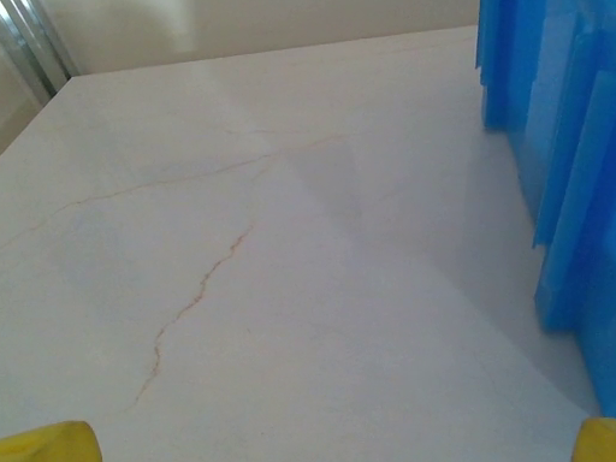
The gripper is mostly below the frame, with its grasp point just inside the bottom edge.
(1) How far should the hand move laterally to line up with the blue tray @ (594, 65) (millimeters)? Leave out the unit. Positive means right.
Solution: 63
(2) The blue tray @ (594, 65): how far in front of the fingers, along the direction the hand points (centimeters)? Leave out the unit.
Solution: 5.5
